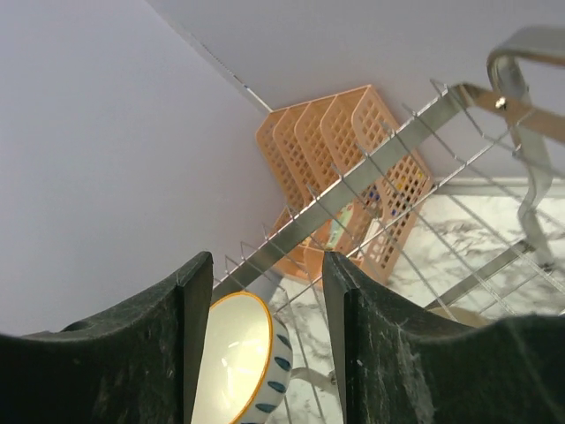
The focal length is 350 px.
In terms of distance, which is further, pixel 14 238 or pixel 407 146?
pixel 14 238

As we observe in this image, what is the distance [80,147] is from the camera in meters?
0.656

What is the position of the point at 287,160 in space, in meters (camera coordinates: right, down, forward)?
(0.007, -0.124, 0.814)

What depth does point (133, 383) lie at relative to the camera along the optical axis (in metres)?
0.066

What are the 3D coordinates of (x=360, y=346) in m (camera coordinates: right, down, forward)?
(0.018, 0.032, 0.084)

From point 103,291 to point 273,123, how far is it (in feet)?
1.766

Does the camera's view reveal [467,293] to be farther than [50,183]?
No

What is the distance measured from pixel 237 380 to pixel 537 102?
535 mm

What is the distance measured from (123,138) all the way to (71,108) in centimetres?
10.1

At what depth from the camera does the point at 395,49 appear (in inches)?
21.28

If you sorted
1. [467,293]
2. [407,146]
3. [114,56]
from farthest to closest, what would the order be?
[114,56] > [467,293] > [407,146]

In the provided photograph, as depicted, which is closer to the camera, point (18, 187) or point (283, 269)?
point (18, 187)

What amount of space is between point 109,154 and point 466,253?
0.699m

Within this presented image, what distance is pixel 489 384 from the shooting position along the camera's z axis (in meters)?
0.039

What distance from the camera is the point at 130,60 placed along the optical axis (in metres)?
0.697

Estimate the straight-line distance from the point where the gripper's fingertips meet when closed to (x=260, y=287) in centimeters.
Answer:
78.0

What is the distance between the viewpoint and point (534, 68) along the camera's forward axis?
450 mm

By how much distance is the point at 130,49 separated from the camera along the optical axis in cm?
69.6

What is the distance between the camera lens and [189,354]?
105 millimetres

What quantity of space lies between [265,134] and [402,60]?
0.396 m

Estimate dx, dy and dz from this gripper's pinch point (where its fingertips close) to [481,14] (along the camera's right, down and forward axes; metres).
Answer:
(0.254, -0.267, 0.281)

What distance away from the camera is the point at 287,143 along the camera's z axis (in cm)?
81.0

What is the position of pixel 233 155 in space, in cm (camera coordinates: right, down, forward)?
(-12.3, -13.9, 84.1)

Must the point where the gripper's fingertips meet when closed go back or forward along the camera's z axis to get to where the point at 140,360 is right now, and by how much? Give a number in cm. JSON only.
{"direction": "back", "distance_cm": 8.0}

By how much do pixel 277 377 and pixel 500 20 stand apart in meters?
0.482

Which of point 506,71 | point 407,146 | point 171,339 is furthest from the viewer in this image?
point 407,146

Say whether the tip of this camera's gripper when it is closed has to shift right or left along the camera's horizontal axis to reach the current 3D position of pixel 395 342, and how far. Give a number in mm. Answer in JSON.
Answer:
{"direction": "right", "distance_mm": 26}
